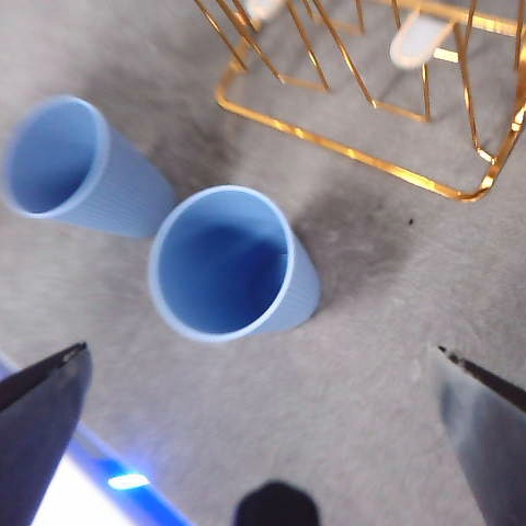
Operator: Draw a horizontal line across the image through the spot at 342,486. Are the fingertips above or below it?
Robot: Above.
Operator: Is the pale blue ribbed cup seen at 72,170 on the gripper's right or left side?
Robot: Left.
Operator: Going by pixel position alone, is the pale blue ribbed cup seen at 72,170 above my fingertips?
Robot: Yes.
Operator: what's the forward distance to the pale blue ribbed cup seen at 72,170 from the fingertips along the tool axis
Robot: About 26.9cm.
